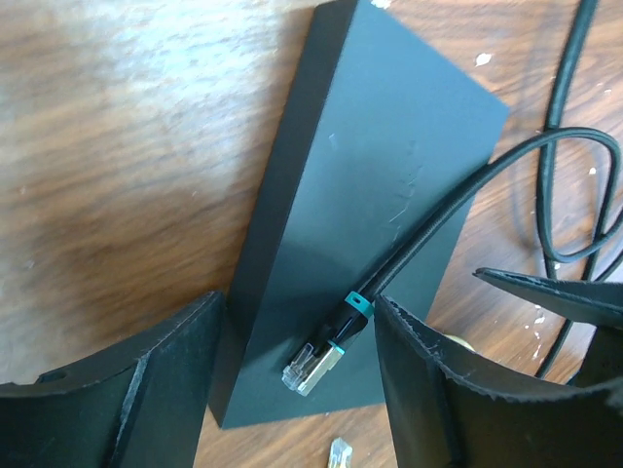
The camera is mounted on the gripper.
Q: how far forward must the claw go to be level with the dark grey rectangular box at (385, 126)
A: 4.0 cm
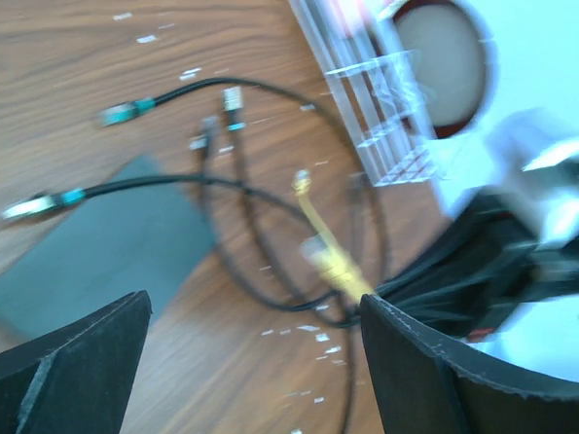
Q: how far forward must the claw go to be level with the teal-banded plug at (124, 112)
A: 21.3 cm
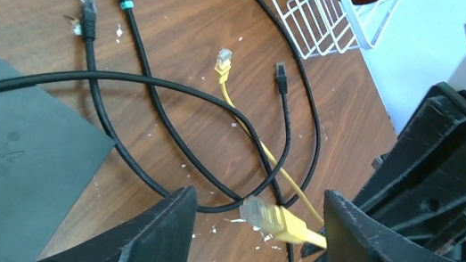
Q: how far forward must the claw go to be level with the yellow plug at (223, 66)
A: 23.7 cm
